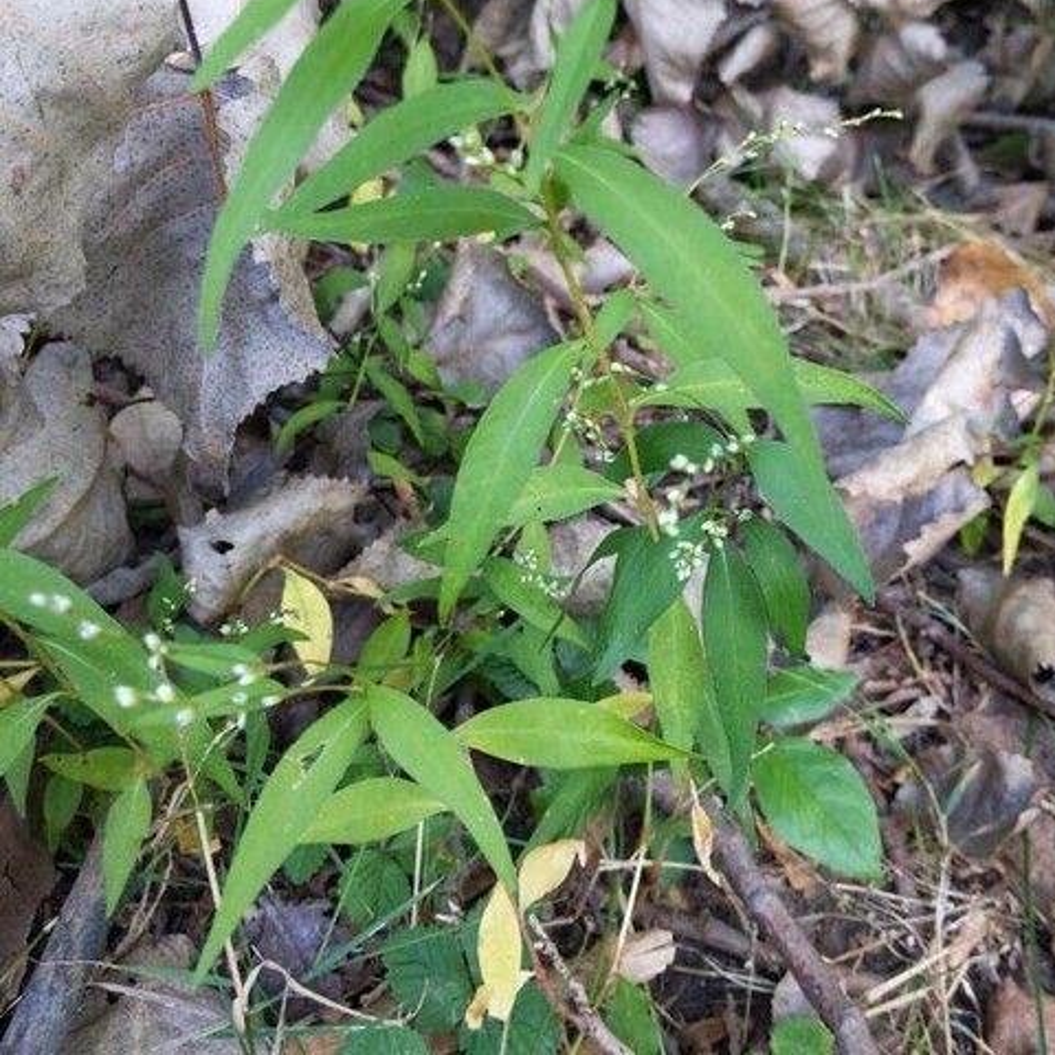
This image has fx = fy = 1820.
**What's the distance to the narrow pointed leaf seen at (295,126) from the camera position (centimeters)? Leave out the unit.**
42.4

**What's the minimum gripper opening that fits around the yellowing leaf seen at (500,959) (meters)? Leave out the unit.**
0.012

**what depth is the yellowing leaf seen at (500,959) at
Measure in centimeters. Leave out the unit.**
53.8

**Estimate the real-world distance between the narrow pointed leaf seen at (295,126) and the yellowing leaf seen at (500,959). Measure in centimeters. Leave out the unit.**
25.9

